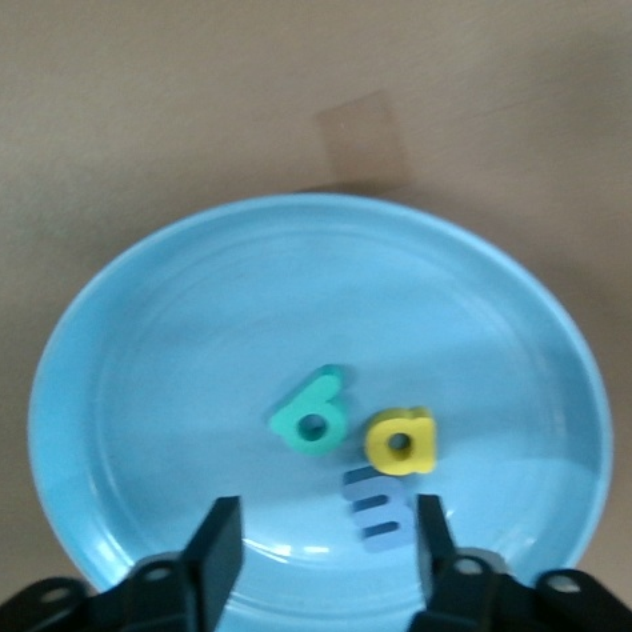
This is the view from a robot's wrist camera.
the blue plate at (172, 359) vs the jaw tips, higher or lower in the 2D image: higher
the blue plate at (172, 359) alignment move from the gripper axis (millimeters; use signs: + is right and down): -56, -49
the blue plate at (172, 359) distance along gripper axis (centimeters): 2.2
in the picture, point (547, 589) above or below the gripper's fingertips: below
